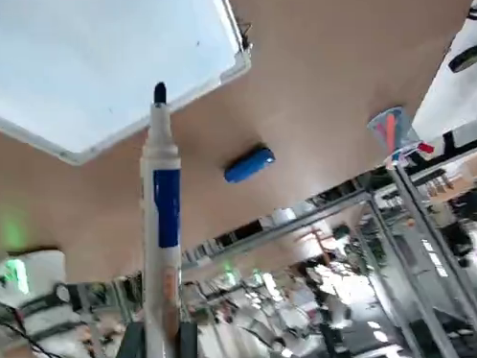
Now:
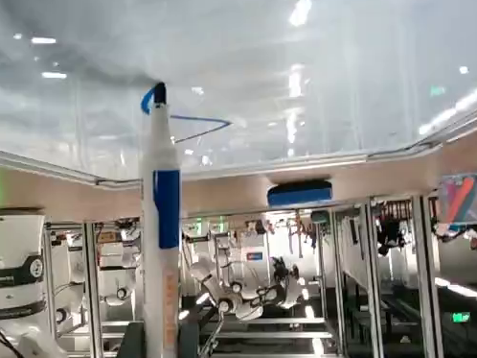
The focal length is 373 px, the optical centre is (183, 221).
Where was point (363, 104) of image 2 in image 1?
[142, 14]
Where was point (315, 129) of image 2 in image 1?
[145, 49]
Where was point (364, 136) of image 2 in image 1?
[188, 52]
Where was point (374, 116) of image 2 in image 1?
[165, 26]
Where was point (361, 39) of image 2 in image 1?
out of view
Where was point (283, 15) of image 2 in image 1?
out of view
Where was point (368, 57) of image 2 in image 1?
out of view
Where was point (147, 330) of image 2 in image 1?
on the gripper
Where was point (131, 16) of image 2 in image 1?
out of view
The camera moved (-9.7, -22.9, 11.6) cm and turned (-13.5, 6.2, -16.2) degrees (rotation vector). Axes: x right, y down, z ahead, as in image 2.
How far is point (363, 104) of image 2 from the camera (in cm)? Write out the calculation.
Same point in image 1: (142, 14)
Lens distortion: small
With the camera's turn undone = (142, 14) rotated by (13.5, -6.2, 16.2) degrees = (175, -134)
Disparity in y = -134 - 104 = -238 px
Pixels from centre = -134 - 221 = -355 px
Depth = (focal length * move down - pixels from centre * move ahead) / disparity = (373 * (-22.9) - (-355) * 11.6) / (-238) = (-8541.7 - (-4118)) / (-238) = -4423.7 / (-238) = 18.6 cm
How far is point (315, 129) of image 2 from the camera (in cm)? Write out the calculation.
Same point in image 1: (145, 49)
Lens distortion: small
With the camera's turn undone = (145, 49) rotated by (13.5, -6.2, 16.2) degrees = (167, -86)
Disparity in y = -86 - 129 = -215 px
Pixels from centre = -86 - 221 = -307 px
Depth = (focal length * move down - pixels from centre * move ahead) / disparity = (373 * (-22.9) - (-307) * 11.6) / (-215) = (-8541.7 - (-3561.2)) / (-215) = -4980.5 / (-215) = 23.2 cm
